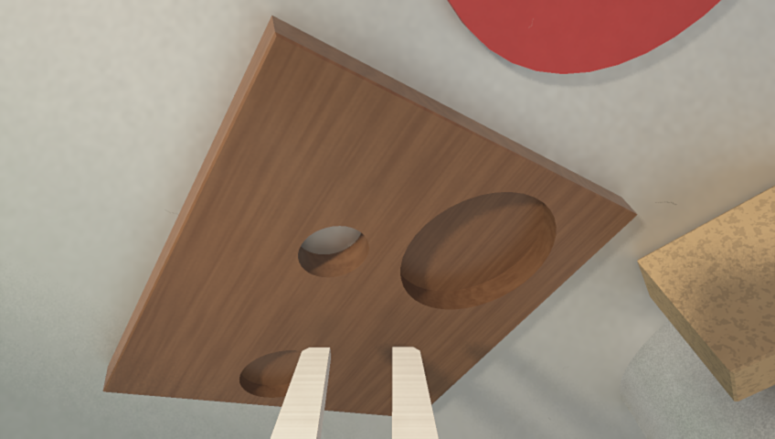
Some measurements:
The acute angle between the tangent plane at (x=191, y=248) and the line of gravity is 90°.
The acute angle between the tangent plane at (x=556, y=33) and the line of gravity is 90°.
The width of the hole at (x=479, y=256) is 5.0 cm.
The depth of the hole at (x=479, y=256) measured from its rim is 0.8 cm.
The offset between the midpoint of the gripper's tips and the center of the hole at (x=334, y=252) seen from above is 1.8 cm.
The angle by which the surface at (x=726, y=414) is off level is 90°.
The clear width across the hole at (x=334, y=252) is 2.0 cm.
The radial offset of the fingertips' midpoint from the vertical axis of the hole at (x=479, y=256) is 4.1 cm.
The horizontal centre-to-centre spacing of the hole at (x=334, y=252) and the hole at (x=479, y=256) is 4.5 cm.
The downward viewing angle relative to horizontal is 46°.
